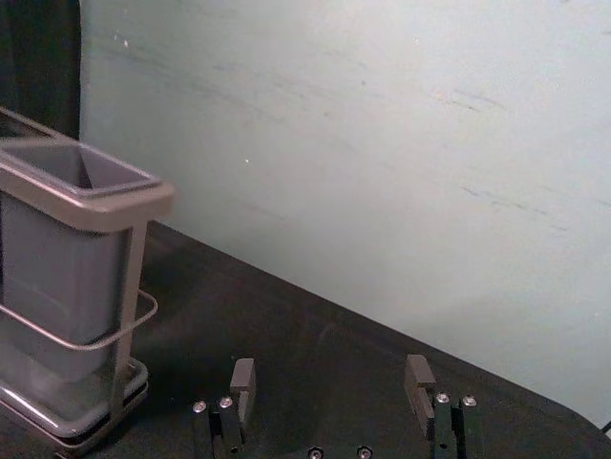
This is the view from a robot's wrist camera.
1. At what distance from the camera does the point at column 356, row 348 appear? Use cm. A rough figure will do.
39 cm
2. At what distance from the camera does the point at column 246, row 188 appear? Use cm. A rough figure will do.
78 cm
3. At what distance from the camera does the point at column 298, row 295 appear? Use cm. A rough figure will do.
45 cm
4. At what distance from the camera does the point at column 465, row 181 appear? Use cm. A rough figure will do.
65 cm
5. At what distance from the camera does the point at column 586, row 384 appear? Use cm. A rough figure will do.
69 cm
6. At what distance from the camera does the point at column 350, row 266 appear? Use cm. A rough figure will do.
77 cm
